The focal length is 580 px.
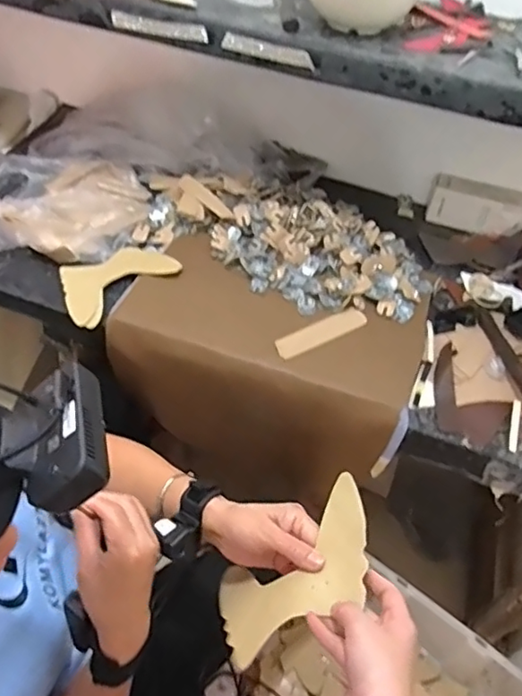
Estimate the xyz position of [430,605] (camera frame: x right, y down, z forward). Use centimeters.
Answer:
(31.6, 48.0, 107.6)

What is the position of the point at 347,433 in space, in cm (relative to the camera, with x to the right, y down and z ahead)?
(14.3, 14.1, 95.7)

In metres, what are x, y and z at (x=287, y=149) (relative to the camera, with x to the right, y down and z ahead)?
(0.060, -0.440, 1.293)

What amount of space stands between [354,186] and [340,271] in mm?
377

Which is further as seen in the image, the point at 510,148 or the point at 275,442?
the point at 510,148

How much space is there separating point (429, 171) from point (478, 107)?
1.415 ft

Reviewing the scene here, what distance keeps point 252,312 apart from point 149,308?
0.181 metres

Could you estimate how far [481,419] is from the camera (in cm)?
91.6

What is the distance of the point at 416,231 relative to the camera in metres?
1.224

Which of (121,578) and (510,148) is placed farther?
(510,148)

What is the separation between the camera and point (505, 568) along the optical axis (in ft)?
4.898

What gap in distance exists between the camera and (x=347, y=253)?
1.064m

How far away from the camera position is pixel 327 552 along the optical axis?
559 millimetres

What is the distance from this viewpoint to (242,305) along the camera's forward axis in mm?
1025

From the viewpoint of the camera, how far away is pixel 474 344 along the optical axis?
100.1 cm

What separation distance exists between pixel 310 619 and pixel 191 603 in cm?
36.0

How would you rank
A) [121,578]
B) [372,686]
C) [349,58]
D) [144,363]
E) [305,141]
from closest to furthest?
[372,686] → [121,578] → [349,58] → [144,363] → [305,141]

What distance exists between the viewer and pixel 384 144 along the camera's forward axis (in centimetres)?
128.7

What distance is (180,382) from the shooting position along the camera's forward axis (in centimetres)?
106.0

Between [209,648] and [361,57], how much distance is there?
34.23 inches

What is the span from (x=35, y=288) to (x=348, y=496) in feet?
2.292

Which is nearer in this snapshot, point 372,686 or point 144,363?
point 372,686

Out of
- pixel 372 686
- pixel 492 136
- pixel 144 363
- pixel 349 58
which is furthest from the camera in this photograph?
pixel 492 136
